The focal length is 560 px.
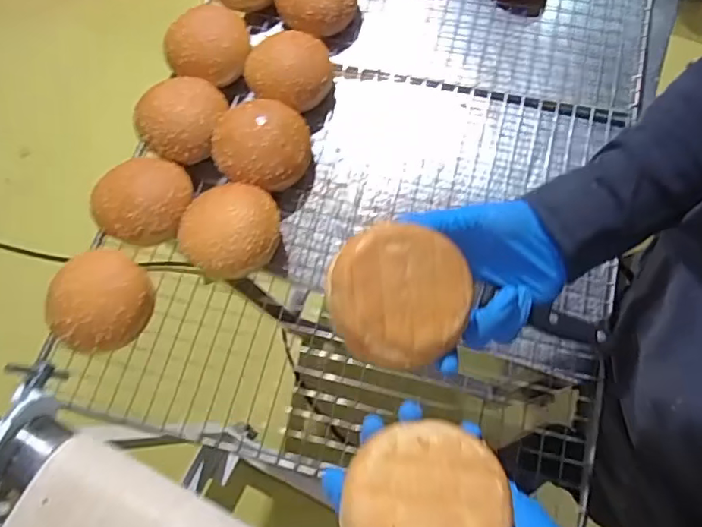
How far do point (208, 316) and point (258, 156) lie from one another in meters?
0.168

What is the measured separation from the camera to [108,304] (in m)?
0.538

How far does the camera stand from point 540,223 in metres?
0.388

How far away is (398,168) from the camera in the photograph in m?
0.611

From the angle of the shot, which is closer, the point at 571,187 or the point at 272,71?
the point at 571,187

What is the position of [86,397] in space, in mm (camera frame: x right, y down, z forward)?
(-250, 126, 566)

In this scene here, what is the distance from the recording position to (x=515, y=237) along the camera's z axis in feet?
1.278

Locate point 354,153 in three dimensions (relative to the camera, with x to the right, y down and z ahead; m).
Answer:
(0.005, -0.125, 0.622)

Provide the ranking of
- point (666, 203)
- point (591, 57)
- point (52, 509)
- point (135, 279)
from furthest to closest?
1. point (591, 57)
2. point (135, 279)
3. point (52, 509)
4. point (666, 203)

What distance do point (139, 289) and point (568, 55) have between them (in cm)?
53.0

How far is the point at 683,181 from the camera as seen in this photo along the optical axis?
36.8 cm

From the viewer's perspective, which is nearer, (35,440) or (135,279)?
(35,440)

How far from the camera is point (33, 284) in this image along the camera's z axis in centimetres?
158.8

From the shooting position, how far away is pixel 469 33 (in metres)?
0.644

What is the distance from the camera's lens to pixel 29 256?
1590mm

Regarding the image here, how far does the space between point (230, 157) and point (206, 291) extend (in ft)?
0.454

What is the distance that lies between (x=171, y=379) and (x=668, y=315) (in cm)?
44.3

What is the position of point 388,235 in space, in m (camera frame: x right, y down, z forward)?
(0.025, -0.019, 0.359)

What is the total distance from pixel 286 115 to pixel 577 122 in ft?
1.042

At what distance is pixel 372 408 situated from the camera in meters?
0.533

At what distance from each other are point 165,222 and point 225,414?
197 mm

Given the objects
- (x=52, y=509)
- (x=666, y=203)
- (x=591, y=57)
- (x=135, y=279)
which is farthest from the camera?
(x=591, y=57)
